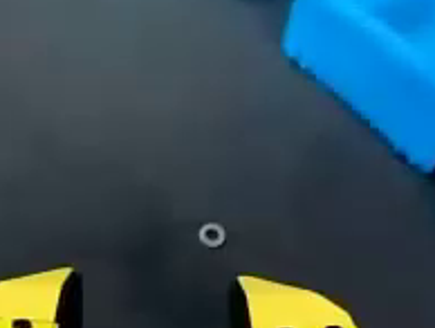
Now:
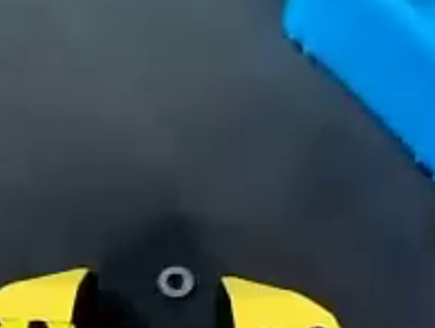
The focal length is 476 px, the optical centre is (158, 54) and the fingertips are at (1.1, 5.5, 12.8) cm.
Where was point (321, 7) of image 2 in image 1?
[315, 32]
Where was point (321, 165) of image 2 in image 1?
[316, 166]
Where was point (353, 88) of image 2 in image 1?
[343, 98]
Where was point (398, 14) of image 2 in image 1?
[378, 34]
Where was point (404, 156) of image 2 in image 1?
[384, 147]
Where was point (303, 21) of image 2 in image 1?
[300, 43]
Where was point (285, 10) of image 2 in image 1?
[284, 35]
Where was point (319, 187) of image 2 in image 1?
[314, 185]
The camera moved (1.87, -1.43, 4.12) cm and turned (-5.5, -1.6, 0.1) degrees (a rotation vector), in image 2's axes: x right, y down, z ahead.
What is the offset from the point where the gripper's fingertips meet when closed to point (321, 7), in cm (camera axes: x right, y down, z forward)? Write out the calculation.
Same point in image 1: (315, 32)
Lens distortion: small
Without the rotation = (315, 32) rotated by (5.5, 1.6, -0.1) degrees = (331, -15)
Parallax in y = -15 - 7 = -22 px
Pixels from centre = -15 - 54 = -69 px
Depth = (focal length * move down - pixels from centre * move ahead) / parallax = (476 * (-1.43) - (-69) * 4.12) / (-22) = (-680.68 - (-284.28)) / (-22) = -396.4 / (-22) = 18.0 cm
Right of the camera: about 6.4 cm
Down from the camera: about -1.8 cm
Offset = (right, down, depth) - fingertips = (6.4, -1.8, 18.0) - (1.1, 5.5, 12.8) = (5.3, -7.3, 5.2) cm
Between the fingers? no
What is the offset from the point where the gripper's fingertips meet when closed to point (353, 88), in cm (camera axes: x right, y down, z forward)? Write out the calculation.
Same point in image 1: (343, 98)
Lens distortion: large, but it has little effect on this depth
Without the rotation = (343, 98) rotated by (5.5, 1.6, -0.1) degrees = (358, 52)
Parallax in y = 52 - 88 = -36 px
Pixels from centre = 52 - 54 = -2 px
Depth = (focal length * move down - pixels from centre * move ahead) / parallax = (476 * (-1.43) - (-2) * 4.12) / (-36) = (-680.68 - (-8.24)) / (-36) = -672.44 / (-36) = 18.7 cm
Right of the camera: about 8.1 cm
Down from the camera: about 1.4 cm
Offset = (right, down, depth) - fingertips = (8.1, 1.4, 18.7) - (1.1, 5.5, 12.8) = (7.0, -4.1, 5.9) cm
Between the fingers? no
